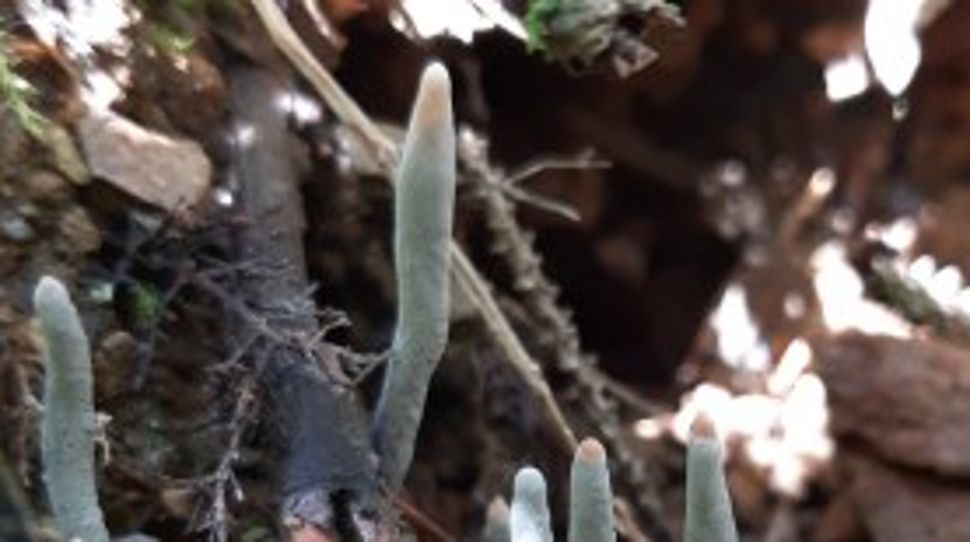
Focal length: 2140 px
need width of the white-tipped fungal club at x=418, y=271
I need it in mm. About 5mm.
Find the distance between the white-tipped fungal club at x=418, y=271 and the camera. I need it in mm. Estimated at 185mm.
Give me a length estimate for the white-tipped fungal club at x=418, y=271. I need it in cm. close to 3.6cm
